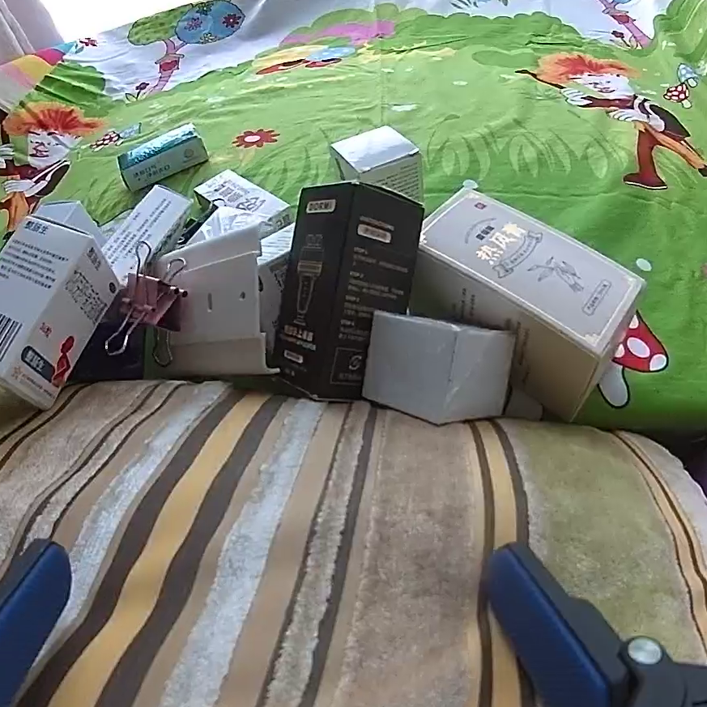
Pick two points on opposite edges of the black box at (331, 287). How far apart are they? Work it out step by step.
True size ≈ 5.1 cm
Endpoints: (284, 278), (408, 302)
Size in the image = √((408 - 284)² + (302 - 278)²) = 126 px
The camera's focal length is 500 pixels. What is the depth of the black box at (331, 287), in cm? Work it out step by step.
Distance from the camera = focal length × true size / size in the image = 500 × 5.1 / 126 = 20.2 cm
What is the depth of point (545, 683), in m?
0.07
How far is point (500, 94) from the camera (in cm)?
34.1
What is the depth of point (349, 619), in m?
0.10
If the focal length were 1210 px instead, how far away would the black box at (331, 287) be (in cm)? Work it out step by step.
Distance from the camera = focal length × true size / size in the image = 1210 × 5.1 / 126 = 49.0 cm
